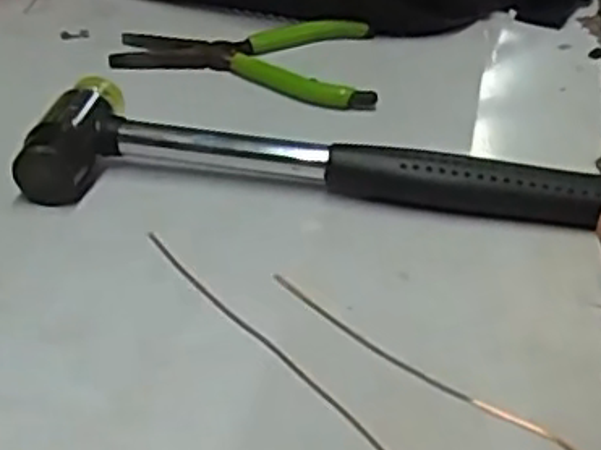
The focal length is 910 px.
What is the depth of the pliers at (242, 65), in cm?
41.6
